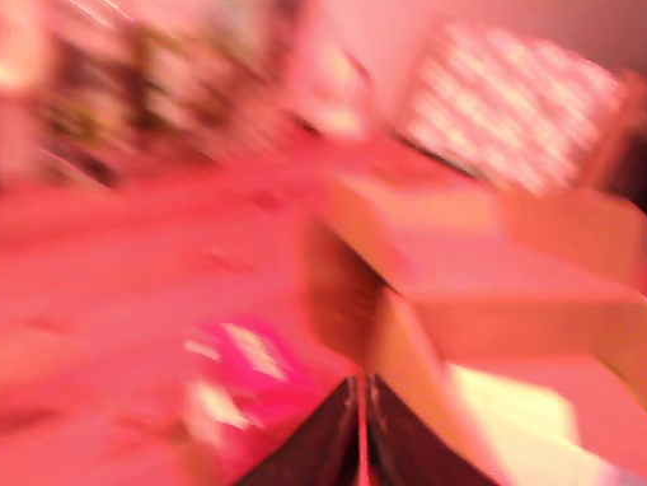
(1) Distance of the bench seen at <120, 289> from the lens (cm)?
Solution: Approx. 44 cm.
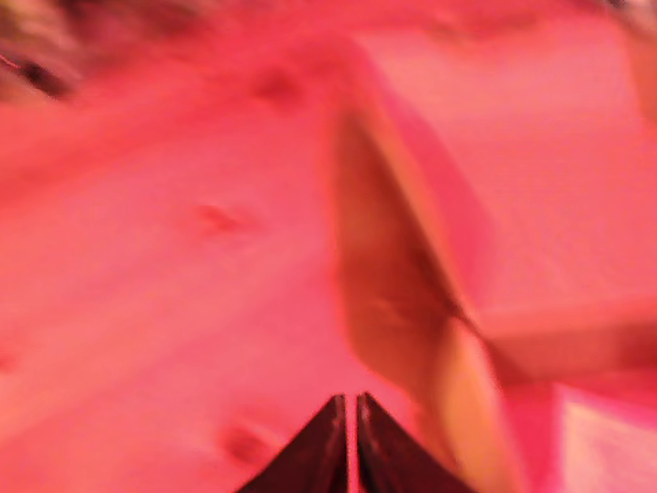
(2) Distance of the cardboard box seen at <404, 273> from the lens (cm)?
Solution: Approx. 37 cm.
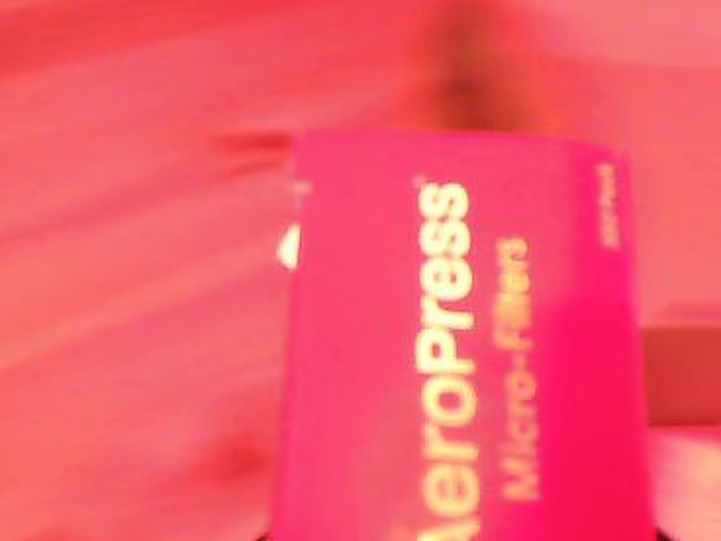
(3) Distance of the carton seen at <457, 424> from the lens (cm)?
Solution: Approx. 8 cm.
